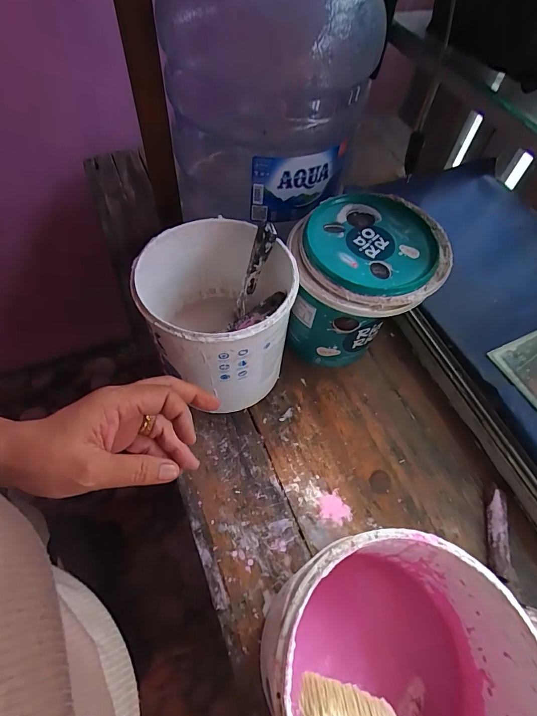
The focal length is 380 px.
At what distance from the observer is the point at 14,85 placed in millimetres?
630

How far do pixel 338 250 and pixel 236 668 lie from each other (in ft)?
3.12

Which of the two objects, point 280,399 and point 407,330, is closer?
point 280,399

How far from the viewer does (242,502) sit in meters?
0.46

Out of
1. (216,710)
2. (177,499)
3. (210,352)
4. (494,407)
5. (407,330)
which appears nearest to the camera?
(210,352)

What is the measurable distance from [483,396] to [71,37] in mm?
647

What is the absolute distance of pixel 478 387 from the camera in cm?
51.2

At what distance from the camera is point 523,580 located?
43.2 cm

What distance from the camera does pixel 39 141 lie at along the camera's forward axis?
0.76 meters

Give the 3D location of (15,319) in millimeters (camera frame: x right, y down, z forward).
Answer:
(-665, -102, 996)

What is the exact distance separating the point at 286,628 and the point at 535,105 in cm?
97.5

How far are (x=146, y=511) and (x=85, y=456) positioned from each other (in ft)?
2.95

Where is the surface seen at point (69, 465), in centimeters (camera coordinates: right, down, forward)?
(-12.3, 6.6, 23.3)

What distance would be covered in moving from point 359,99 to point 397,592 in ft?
1.77

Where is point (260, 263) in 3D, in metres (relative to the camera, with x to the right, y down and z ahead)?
(-0.009, -0.111, 0.448)

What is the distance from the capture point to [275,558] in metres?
0.43

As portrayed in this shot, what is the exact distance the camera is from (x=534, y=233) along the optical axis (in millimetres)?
713

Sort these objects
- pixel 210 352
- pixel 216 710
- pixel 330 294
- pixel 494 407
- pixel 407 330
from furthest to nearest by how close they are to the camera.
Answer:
pixel 216 710, pixel 407 330, pixel 494 407, pixel 330 294, pixel 210 352

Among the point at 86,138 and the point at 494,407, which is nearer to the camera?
the point at 494,407

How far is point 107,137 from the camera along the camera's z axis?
2.183 feet

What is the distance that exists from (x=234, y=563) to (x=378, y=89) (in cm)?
74.4

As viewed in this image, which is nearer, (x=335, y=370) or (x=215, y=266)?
(x=215, y=266)

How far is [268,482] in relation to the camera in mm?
470
